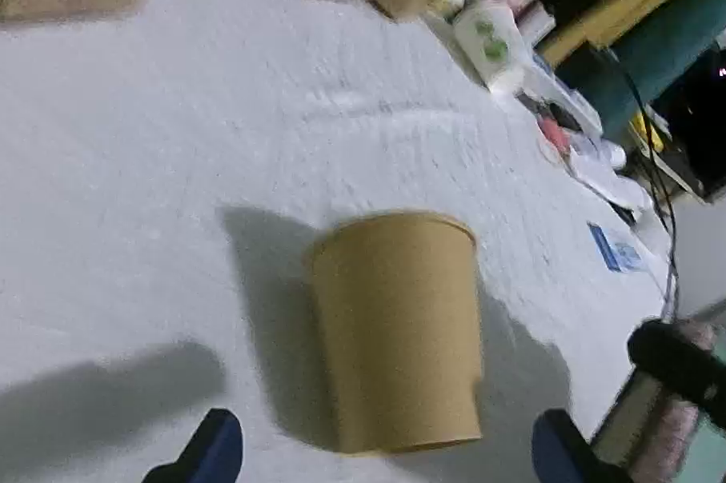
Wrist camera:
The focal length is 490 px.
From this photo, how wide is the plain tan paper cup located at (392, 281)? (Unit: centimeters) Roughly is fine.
6

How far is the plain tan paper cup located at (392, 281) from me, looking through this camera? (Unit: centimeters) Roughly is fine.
17

